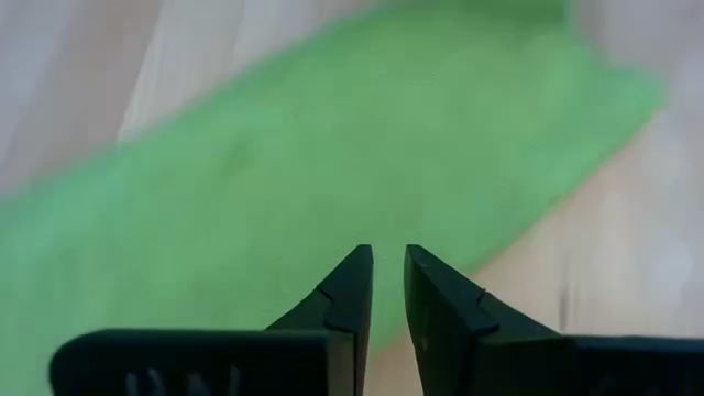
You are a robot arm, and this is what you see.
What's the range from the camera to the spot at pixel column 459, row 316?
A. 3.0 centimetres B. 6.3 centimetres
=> B. 6.3 centimetres
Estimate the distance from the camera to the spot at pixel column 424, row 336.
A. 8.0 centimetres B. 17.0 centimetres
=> A. 8.0 centimetres
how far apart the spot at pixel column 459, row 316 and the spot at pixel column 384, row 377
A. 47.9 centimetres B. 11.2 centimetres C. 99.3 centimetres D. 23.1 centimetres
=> B. 11.2 centimetres
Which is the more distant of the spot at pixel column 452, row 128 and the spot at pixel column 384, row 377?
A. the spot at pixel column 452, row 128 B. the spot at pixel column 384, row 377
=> A. the spot at pixel column 452, row 128
